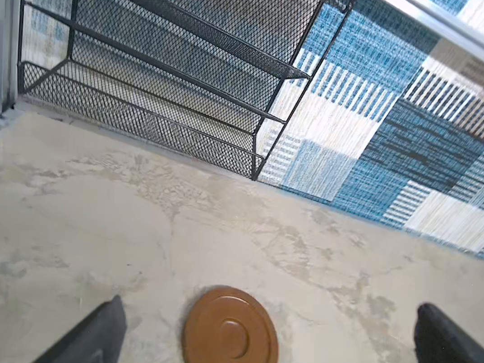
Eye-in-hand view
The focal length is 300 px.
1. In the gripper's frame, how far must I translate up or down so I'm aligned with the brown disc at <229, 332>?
down by 236mm
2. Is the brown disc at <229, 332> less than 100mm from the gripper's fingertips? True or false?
false
